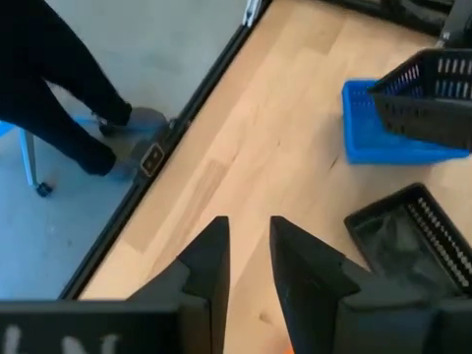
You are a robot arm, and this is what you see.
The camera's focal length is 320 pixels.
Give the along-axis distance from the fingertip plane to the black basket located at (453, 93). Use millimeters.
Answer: 236 millimeters forward.
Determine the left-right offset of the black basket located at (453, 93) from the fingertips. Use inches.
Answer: Approximately 9.2 inches to the right.
